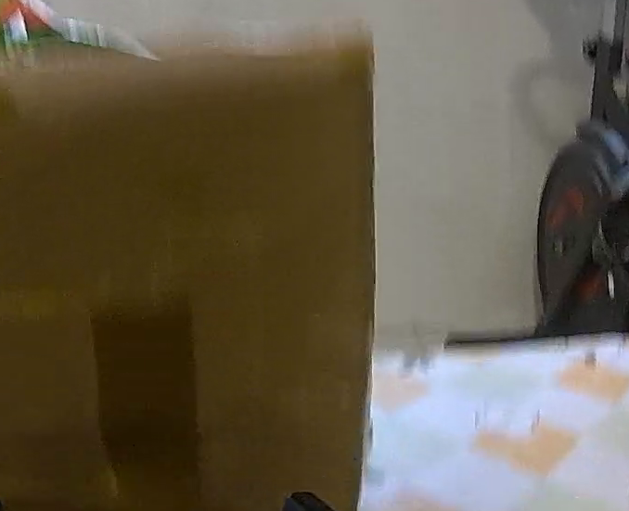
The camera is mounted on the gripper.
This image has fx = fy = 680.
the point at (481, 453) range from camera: 15 in.
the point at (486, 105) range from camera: 65 in.
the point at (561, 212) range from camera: 59 in.
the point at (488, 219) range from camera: 68 in.
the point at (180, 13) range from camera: 60 in.
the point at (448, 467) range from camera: 15 in.
